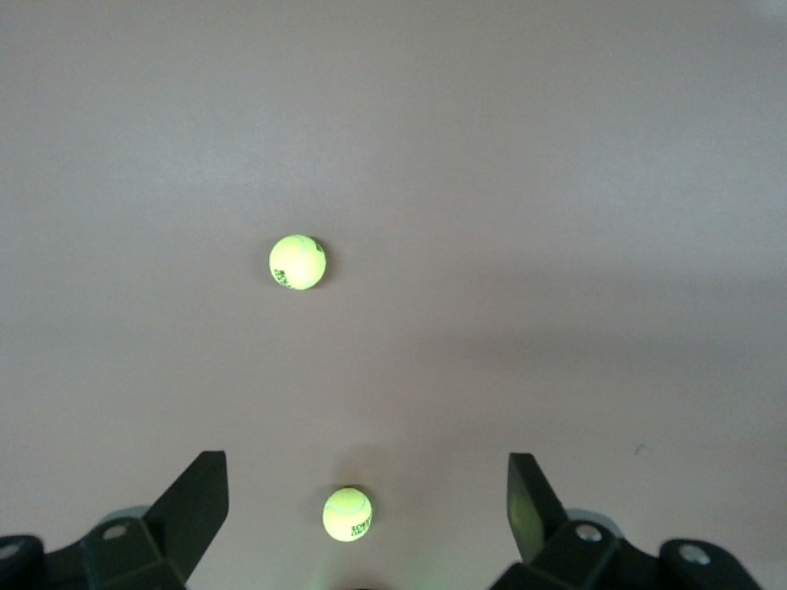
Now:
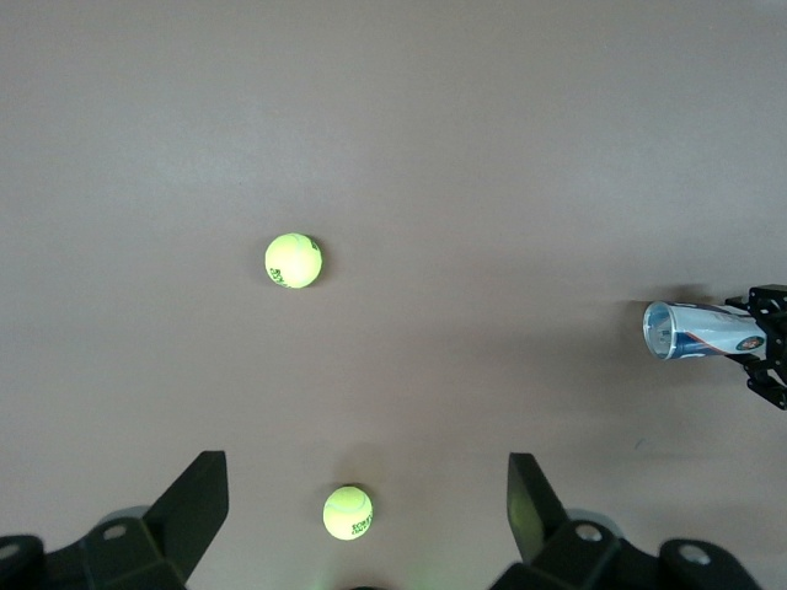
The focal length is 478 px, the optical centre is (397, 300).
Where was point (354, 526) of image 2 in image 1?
[354, 528]
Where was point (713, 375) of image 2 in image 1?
[715, 383]
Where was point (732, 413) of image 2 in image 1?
[731, 420]
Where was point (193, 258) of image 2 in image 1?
[198, 258]
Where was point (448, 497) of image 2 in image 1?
[447, 500]
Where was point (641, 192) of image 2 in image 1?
[643, 199]
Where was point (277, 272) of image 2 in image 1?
[281, 273]
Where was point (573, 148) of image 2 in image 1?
[577, 154]
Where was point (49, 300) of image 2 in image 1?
[53, 298]
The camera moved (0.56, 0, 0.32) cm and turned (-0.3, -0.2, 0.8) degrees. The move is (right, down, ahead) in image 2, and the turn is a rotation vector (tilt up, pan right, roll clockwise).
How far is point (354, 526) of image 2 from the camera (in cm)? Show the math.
Same point in image 1: (354, 528)
Lens distortion: small
Corrected for the turn = (354, 528) rotated by (0.3, 0.2, -0.8) degrees = (359, 525)
Disparity in x = 359 - 354 = 5 px, too small to triangulate
Depth by eye: about 64.6 cm
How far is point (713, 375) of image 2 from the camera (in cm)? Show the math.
Same point in image 1: (715, 383)
Lens distortion: small
Corrected for the turn = (715, 383) rotated by (0.3, 0.2, -0.8) degrees = (718, 376)
Disparity in x = 718 - 713 = 5 px, too small to triangulate
Depth by eye: about 66.3 cm
